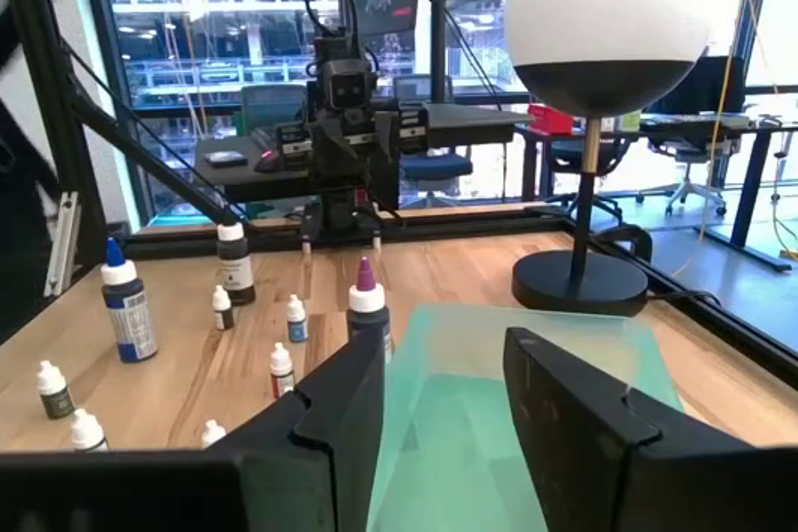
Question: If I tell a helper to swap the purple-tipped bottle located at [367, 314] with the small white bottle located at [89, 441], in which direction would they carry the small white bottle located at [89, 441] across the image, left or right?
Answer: right

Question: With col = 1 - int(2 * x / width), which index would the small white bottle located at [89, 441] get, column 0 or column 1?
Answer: column 1

